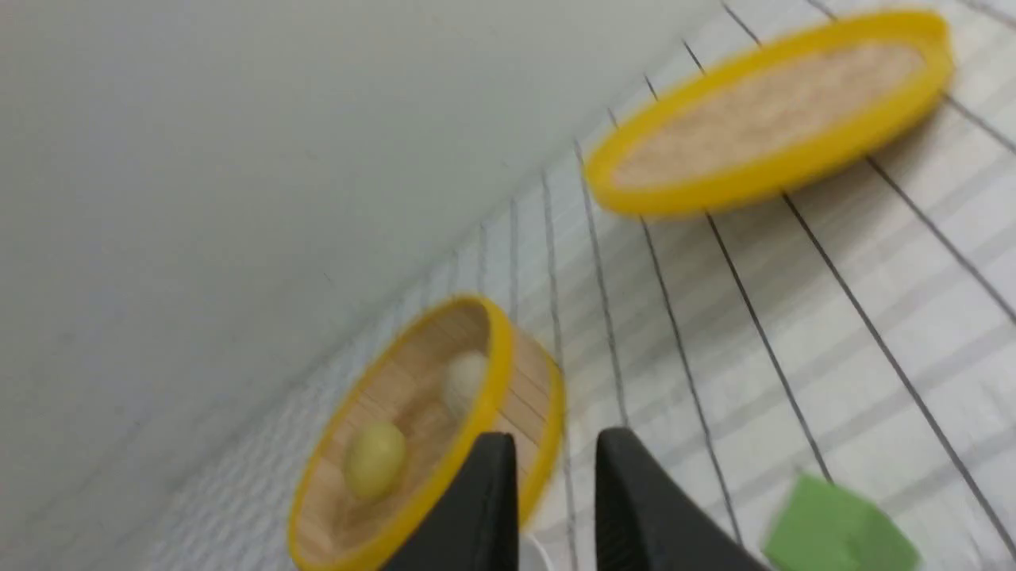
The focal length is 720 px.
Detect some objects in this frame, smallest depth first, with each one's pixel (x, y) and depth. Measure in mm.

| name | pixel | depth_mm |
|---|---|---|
| green block | [823, 526] | 255 |
| round yellow-rimmed basket | [521, 395] | 459 |
| yellow-rimmed tray | [788, 113] | 468 |
| white round object | [466, 373] | 469 |
| yellow-green fruit | [375, 457] | 529 |

